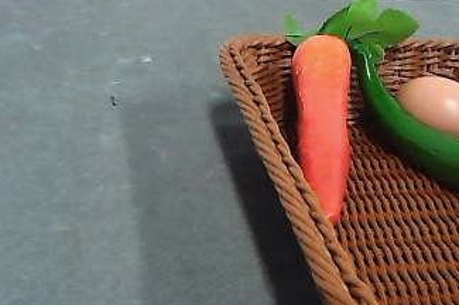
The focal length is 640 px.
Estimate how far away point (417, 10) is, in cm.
74.4
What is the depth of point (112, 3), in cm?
66.4
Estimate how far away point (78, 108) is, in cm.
46.3
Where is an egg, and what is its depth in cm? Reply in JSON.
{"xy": [439, 105], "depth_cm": 41.5}
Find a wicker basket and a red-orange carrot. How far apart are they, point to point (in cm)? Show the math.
Wicker basket: at (439, 277), depth ≈ 32.2 cm
Red-orange carrot: at (324, 120), depth ≈ 36.9 cm
Offset across the image ≈ 9.8 cm
Depth offset = 36.9 - 32.2 = 4.7 cm
Distance = √(offset across the image² + depth offset²) = √(9.8² + 4.7²) = 10.9 cm
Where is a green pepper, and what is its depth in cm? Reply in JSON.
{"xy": [454, 157], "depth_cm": 37.8}
